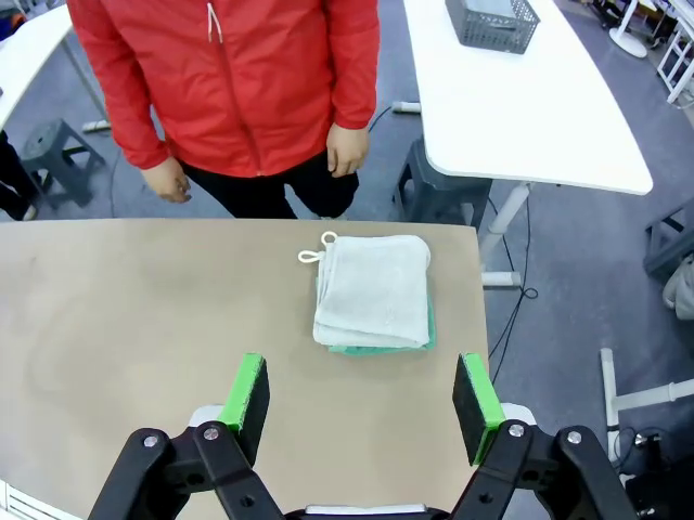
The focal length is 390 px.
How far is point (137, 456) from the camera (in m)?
0.083
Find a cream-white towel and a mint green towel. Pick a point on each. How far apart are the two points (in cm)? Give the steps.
Cream-white towel: at (374, 288), depth ~ 58.0 cm
Mint green towel: at (378, 350), depth ~ 59.9 cm
Offset across the image ~ 9.8 cm
Depth offset = 59.9 - 58.0 = 1.9 cm
Distance = sqrt(offset across the image**2 + depth offset**2) = sqrt(9.8**2 + 1.9**2) = 10.0 cm
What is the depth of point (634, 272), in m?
1.638
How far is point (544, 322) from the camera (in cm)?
154.5
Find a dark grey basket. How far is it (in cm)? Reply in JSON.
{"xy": [490, 22], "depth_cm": 86.0}
